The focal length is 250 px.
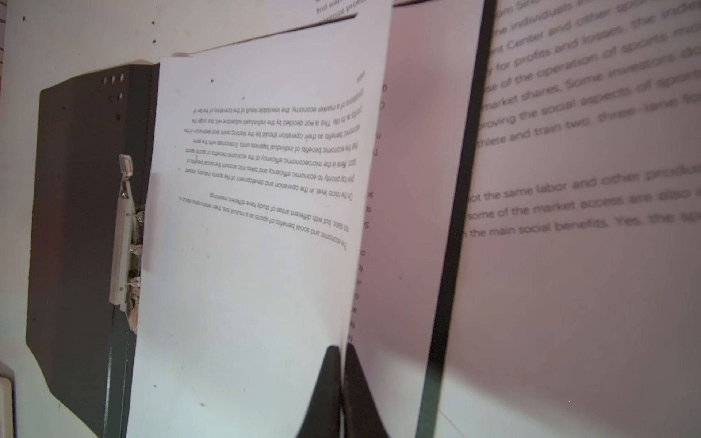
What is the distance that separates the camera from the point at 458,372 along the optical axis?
3.86 inches

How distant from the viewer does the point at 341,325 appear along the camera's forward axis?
11.9 centimetres

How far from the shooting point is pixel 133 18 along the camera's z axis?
21.3 cm

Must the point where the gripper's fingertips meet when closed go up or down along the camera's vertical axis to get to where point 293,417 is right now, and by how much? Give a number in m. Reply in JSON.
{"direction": "down", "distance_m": 0.049}

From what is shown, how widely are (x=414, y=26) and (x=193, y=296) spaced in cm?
19.3

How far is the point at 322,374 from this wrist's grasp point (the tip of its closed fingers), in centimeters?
1.9

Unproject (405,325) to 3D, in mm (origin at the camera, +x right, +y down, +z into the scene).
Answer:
(29, 43, 106)

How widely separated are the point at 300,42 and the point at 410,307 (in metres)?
0.137

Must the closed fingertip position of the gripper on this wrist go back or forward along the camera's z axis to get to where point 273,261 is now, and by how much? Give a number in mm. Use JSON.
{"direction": "forward", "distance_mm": 43}

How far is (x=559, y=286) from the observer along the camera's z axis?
85mm

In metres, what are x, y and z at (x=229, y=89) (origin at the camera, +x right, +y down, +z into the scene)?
(-0.069, -0.077, 0.156)

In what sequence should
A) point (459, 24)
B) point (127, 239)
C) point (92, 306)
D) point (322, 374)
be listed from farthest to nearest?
point (92, 306)
point (127, 239)
point (459, 24)
point (322, 374)

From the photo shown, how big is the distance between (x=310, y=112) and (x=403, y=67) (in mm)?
48

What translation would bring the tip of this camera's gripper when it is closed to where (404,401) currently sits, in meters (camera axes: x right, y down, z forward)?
(0.030, 0.024, 0.012)

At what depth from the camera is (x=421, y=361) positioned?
104 millimetres

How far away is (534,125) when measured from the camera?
0.289 ft

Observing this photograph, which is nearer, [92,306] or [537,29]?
[537,29]

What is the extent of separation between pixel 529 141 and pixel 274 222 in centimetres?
11.9

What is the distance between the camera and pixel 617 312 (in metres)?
0.078

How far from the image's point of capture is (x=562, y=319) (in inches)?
3.32

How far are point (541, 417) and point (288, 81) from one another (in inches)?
6.91

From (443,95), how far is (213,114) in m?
0.140

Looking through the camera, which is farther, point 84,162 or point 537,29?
point 84,162

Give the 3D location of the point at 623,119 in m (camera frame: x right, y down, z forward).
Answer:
(0.091, -0.030, 0.078)

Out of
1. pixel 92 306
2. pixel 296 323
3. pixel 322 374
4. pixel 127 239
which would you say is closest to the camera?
pixel 322 374

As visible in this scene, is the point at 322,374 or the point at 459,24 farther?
the point at 459,24

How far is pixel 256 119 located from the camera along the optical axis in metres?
0.144
